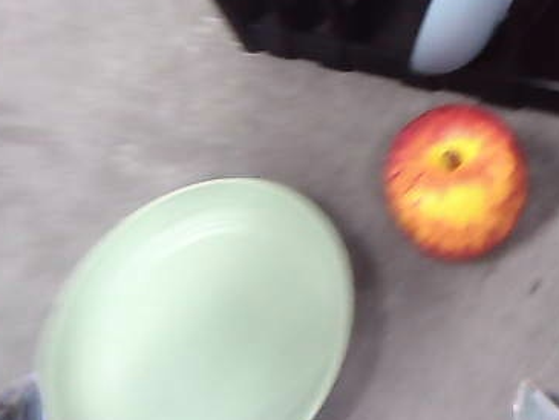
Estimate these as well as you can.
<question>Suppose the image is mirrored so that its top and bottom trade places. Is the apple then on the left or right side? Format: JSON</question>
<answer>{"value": "right"}</answer>
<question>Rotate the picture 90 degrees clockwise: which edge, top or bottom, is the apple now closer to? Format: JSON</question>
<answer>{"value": "bottom"}</answer>
